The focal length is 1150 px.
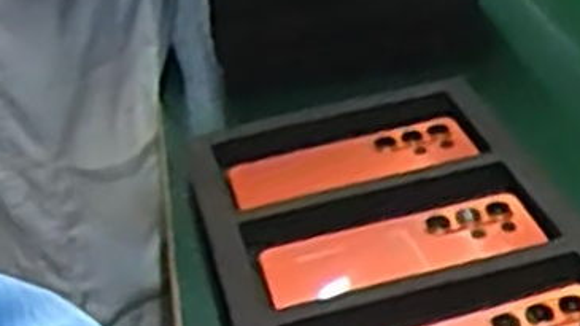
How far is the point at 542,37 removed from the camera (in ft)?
3.552

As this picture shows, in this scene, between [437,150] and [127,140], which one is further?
[127,140]

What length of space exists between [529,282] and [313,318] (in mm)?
124

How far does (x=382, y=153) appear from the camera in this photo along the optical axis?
80.0cm

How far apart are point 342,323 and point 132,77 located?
37.8 cm

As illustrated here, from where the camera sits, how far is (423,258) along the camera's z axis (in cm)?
70.4

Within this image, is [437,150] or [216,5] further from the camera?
[216,5]

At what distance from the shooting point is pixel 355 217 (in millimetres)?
736

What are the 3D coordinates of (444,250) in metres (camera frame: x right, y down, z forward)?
(0.095, 0.054, 0.706)

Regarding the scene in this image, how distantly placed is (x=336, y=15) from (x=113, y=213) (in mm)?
250

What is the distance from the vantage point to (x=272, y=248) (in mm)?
718

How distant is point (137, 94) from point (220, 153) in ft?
0.530

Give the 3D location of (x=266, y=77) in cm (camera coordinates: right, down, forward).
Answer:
(-1.9, -6.8, 91.6)

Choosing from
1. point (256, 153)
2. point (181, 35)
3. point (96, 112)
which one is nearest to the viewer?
point (256, 153)

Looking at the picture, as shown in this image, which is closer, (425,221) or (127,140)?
(425,221)

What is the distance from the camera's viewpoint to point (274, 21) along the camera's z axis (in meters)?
0.891

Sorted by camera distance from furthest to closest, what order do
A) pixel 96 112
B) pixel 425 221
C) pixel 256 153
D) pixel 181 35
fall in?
pixel 181 35 → pixel 96 112 → pixel 256 153 → pixel 425 221

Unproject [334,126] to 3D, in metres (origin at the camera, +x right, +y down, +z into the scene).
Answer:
(0.032, -0.026, 0.829)

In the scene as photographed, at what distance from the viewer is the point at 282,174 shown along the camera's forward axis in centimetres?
78.7

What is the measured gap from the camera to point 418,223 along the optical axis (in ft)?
2.385

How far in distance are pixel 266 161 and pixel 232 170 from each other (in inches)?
0.95

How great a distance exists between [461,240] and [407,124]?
0.146 m

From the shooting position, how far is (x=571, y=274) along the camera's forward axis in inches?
25.53
